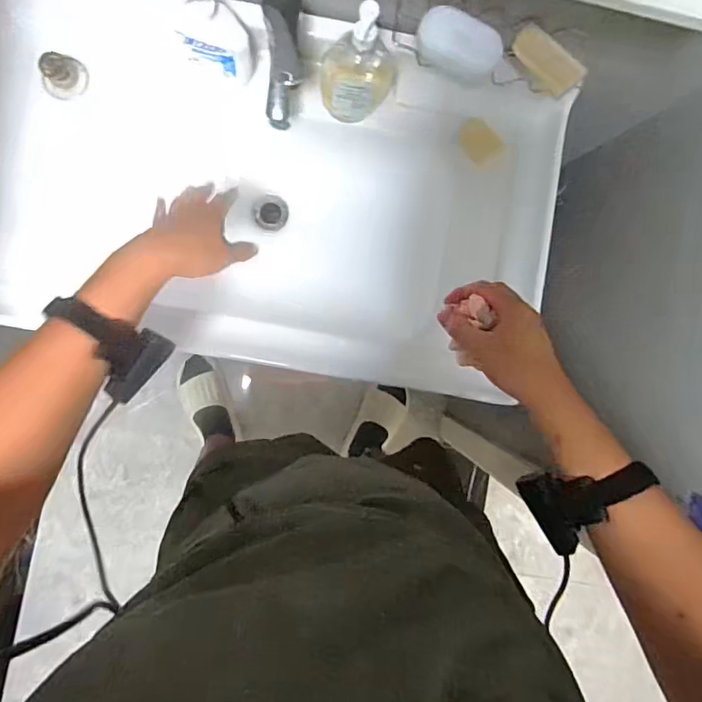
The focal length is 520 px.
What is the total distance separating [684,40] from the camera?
747mm

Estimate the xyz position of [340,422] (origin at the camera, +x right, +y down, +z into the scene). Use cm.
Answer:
(-3.3, 18.6, 146.7)

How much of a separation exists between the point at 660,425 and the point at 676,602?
19.51 inches

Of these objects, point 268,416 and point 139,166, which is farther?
point 268,416

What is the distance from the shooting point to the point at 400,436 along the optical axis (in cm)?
146.7

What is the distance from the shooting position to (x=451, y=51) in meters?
0.562

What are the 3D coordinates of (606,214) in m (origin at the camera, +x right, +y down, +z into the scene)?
(0.463, -0.254, 0.935)

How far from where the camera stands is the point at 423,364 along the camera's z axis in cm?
77.3

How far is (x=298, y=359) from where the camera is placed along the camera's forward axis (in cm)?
79.0

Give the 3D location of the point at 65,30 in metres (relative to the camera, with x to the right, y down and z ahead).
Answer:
(-0.390, -0.439, 0.649)

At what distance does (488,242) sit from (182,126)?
1.635 ft

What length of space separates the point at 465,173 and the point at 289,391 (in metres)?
0.883

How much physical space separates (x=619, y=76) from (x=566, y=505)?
0.760m

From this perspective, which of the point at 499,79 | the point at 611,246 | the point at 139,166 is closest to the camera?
the point at 499,79

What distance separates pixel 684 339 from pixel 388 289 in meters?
0.445

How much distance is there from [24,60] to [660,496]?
2.846 feet

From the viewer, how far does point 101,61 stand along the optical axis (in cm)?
67.9

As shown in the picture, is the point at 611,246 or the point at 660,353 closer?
the point at 660,353

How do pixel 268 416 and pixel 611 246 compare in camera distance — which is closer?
pixel 611 246

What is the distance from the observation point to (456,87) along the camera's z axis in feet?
2.281

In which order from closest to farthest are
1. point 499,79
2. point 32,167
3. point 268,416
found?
point 499,79, point 32,167, point 268,416

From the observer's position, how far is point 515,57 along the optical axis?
601 mm

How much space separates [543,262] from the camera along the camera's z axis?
0.719m
